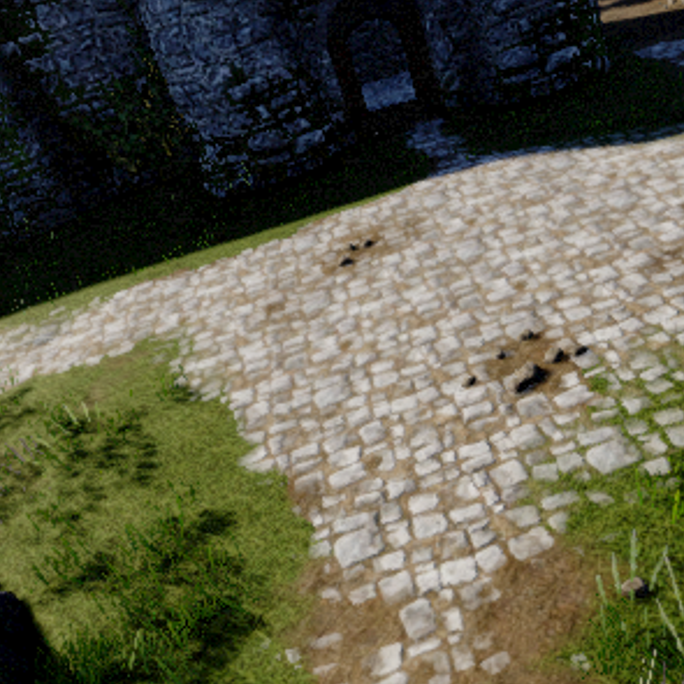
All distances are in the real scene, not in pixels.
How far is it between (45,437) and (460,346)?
645cm

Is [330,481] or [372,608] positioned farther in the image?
[330,481]

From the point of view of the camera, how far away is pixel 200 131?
65.0ft

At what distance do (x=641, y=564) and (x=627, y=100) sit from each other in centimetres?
1417

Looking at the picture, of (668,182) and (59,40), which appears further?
(59,40)

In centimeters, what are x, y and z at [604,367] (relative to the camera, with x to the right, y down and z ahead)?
(320, 28, 884)

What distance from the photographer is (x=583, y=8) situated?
1915 centimetres

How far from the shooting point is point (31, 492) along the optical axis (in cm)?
1065

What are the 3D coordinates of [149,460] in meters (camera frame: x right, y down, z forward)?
(-2.53, 1.52, 10.37)

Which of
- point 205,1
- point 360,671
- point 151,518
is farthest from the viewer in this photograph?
point 205,1

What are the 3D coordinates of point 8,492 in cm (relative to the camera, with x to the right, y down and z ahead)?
(-454, 200, 1084)

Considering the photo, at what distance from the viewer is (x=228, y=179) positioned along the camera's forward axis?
20.3 meters

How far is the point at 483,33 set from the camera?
1955 cm

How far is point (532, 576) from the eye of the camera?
6822 millimetres

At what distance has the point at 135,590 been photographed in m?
8.39

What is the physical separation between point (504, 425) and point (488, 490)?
100cm

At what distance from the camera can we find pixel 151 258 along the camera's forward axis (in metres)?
17.3

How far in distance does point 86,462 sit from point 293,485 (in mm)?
3508

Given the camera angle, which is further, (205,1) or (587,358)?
(205,1)

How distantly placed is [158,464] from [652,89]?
1485 cm

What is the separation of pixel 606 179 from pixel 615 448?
7.13m

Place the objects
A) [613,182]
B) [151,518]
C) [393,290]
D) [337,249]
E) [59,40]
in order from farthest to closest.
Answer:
[59,40], [337,249], [613,182], [393,290], [151,518]

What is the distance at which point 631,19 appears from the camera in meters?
25.5
